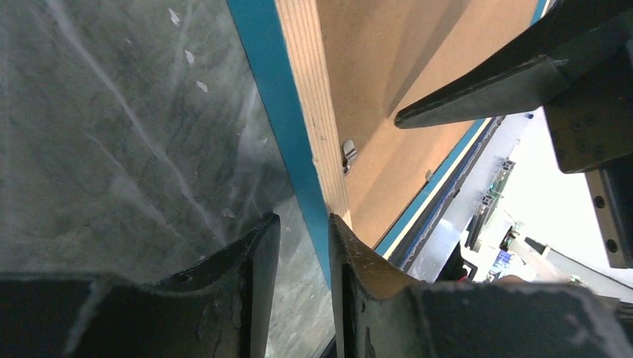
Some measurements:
Prompt: is the surface at (142, 32) behind the surface at (494, 62) depth-wise
Reply YES or NO.
Response: NO

Prompt: Camera-to-surface at (172, 206) range? A rough figure will do. Don't use digits.
Response: Four inches

Prompt: I'd like the distance from the camera to the surface at (31, 141). A rough figure will do. Don't use digits.
Response: Three inches

Prompt: The surface at (197, 78) — depth? A rough figure will do. Don't use digits.
Response: Four inches

Prompt: what depth is the surface at (369, 245) at
A rough figure will do. Don't use digits.
Response: Ten inches

Prompt: Checking: how far is the surface at (370, 29) from my camera right now? A rough figure will do. Don't use digits.
Response: Five inches

